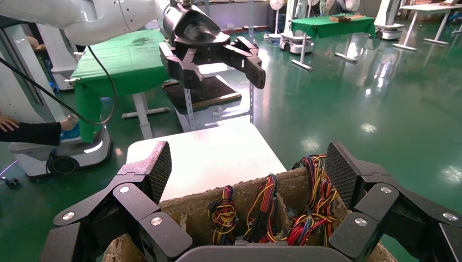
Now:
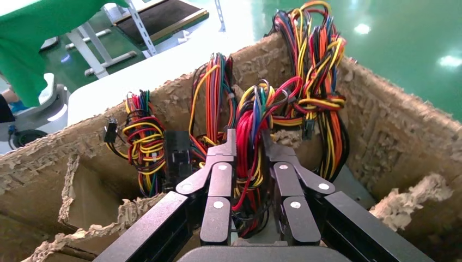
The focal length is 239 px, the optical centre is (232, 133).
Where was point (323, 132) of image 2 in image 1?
[322, 233]
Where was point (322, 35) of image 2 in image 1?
[329, 185]
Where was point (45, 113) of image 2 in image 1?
[84, 145]
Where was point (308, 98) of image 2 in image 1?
[317, 213]
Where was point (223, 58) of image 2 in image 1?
[275, 178]
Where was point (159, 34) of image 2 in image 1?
[198, 104]
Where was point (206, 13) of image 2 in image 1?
[239, 97]
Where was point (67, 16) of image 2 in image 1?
[140, 83]
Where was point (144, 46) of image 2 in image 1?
[184, 112]
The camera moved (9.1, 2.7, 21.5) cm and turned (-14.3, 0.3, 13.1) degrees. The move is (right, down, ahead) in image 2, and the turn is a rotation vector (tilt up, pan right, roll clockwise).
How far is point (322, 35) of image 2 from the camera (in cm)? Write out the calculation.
Match in image 1: (329, 185)
Lens distortion: small
Without the rotation = (329, 185) rotated by (14.3, -0.3, -13.1) degrees = (329, 102)
Parallax in y = 102 - 35 = 67 px
Pixels from centre = 102 - 133 = -31 px
Depth = (focal length × move down - pixels from centre × move ahead) / parallax = (239 × 2.7 - (-31) × 21.5) / 67 = (645.3 - (-666.5)) / 67 = 1311.8 / 67 = 19.6 cm
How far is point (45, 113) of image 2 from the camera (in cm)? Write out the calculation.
Match in image 1: (84, 145)
Lens distortion: small
Without the rotation = (84, 145) rotated by (14.3, -0.3, -13.1) degrees = (82, 119)
Parallax in x = 82 - 45 = 37 px
Pixels from centre = 82 - 232 = -150 px
Depth = (focal length × move right - pixels from centre × move ahead) / parallax = (239 × 9.1 - (-150) × 21.5) / 37 = (2174.9 - (-3225)) / 37 = 5399.9 / 37 = 145.9 cm
